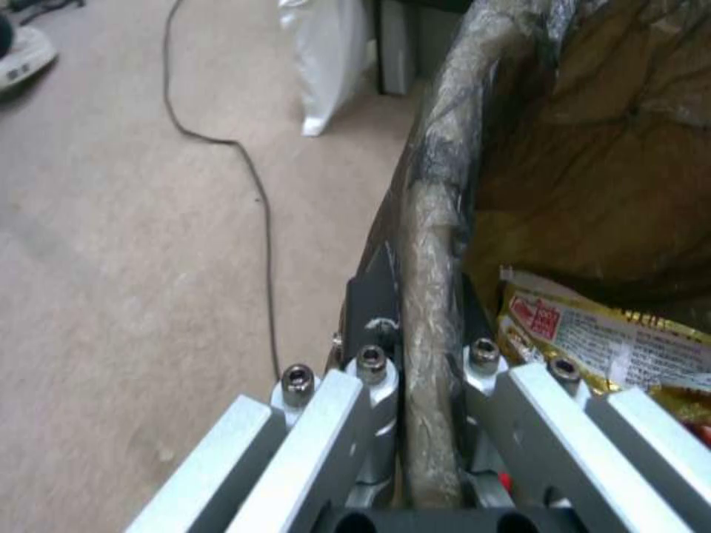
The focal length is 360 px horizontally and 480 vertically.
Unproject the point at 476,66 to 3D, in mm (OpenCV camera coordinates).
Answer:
(43, -55, 131)

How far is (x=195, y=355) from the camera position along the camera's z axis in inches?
22.65

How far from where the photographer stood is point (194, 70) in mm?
1038

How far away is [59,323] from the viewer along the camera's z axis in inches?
25.08

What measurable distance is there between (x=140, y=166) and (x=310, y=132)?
15.91 inches

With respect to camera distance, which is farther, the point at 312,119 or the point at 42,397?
the point at 312,119

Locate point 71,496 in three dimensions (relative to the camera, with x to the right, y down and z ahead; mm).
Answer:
(-389, 233, 487)

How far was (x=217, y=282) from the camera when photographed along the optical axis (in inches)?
25.37

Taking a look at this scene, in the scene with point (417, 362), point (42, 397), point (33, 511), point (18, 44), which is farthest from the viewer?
point (18, 44)

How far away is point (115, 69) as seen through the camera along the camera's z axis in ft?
3.596

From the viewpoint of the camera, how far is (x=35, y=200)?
2.682 feet

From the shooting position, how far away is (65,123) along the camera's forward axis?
97.2cm

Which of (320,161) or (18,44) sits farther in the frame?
(18,44)

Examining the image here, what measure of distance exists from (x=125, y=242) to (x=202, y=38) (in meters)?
0.664

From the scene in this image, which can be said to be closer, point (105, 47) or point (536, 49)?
point (536, 49)

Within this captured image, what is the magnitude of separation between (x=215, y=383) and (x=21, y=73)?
1.045 metres

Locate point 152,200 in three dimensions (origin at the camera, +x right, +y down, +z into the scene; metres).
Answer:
(-0.437, -0.109, 0.772)

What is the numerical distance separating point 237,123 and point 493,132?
2.749 feet

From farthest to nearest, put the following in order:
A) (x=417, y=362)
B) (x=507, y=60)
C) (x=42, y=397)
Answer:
(x=42, y=397) > (x=507, y=60) > (x=417, y=362)

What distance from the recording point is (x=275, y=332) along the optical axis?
0.579 m

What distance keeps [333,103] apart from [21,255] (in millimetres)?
687

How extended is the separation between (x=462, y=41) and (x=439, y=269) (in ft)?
0.240

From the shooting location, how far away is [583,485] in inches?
2.47
